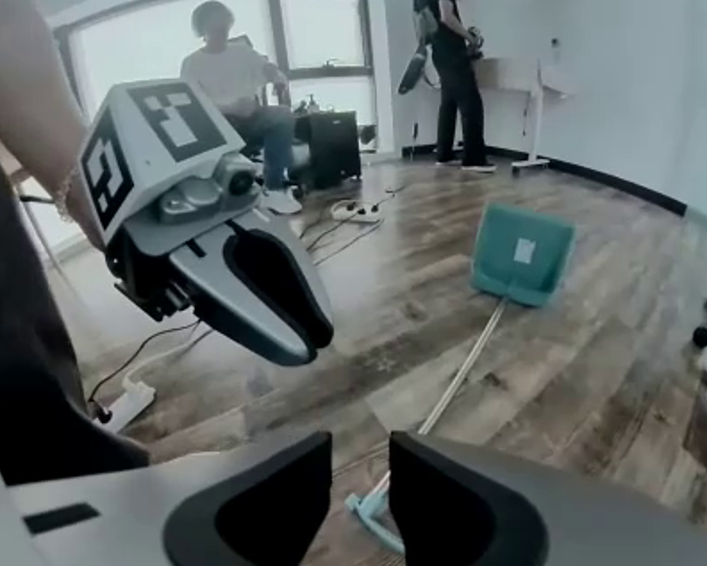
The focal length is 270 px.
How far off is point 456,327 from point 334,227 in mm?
794

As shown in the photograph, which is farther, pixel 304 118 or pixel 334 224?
pixel 304 118

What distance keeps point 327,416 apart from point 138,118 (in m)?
0.50

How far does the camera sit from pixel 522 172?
6.593 feet

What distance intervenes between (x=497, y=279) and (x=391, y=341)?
0.38m

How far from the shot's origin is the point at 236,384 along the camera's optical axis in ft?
1.78

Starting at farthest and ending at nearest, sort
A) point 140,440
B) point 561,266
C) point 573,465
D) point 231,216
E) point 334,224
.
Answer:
point 334,224
point 561,266
point 140,440
point 573,465
point 231,216

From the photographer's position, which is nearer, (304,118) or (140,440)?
(140,440)

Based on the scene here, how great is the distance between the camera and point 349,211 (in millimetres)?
1336

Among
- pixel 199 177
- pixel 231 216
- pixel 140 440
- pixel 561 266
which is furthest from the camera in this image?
pixel 561 266

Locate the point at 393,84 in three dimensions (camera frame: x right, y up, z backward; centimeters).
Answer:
(39.3, 200.9, -239.1)

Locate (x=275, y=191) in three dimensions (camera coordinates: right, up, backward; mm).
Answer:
(-450, 533, -1507)

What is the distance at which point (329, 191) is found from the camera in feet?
5.99

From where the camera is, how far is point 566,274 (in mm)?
774

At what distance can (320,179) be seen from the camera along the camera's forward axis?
1.88 m

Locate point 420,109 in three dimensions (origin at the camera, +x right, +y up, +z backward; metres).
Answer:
(0.716, 1.902, -2.642)

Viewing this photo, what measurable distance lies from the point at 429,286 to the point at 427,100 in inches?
109.94

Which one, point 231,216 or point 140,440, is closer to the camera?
point 231,216

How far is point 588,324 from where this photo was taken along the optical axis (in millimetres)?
574

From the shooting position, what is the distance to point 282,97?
1.56 metres

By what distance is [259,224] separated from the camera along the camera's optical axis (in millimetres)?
196

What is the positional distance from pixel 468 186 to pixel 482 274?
1.21 m

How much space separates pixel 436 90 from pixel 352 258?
271.8 centimetres
